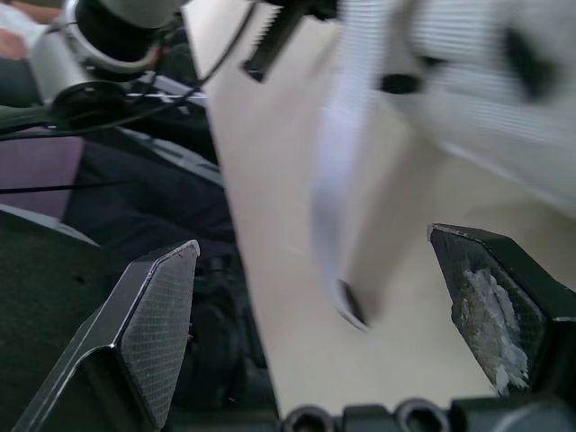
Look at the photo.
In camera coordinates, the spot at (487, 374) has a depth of seven centimetres.
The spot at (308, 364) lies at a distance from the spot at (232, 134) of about sixteen centimetres.
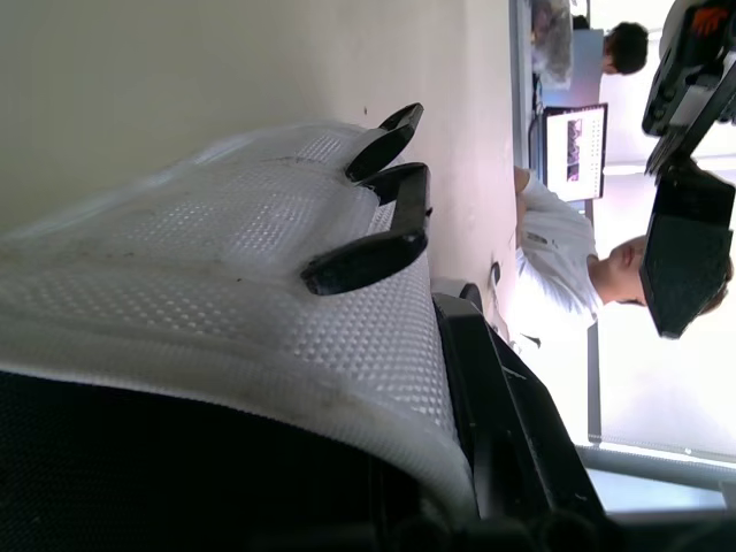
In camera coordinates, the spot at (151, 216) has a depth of eight centimetres.
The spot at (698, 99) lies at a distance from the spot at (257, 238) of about twenty centimetres.
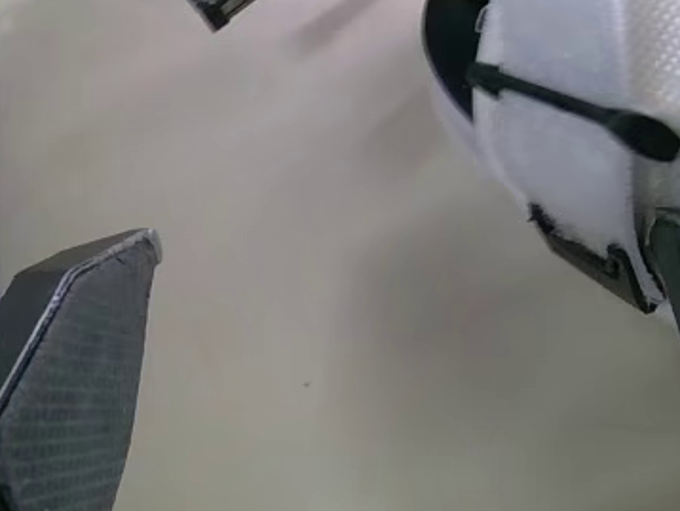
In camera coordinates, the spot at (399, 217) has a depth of sixteen centimetres.
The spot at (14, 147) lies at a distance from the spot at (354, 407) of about fourteen centimetres.
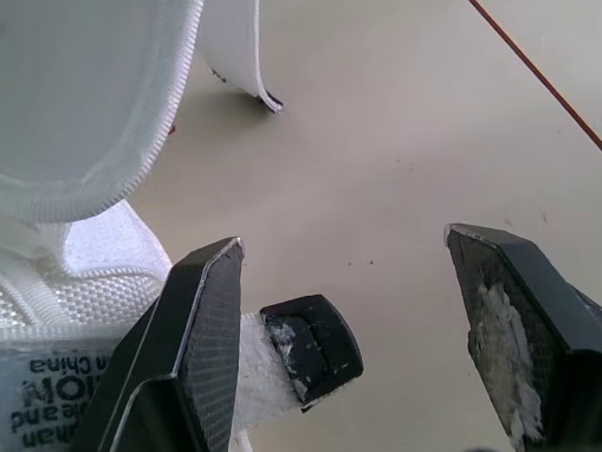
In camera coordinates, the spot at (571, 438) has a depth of six centimetres.
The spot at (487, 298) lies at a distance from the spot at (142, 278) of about seven centimetres.
